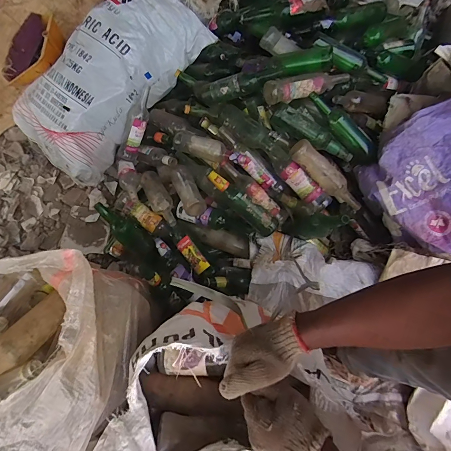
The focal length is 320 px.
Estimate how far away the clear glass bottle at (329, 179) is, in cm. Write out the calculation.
Edges: (294, 144), (360, 209)
Actual size ≈ 28.9 cm
Size in the image = sqrt((360 - 294)^2 + (209 - 144)^2) = 93 px
Distance = focal length * actual size / size in the image = 320 * 28.9 / 93 = 99.4 cm
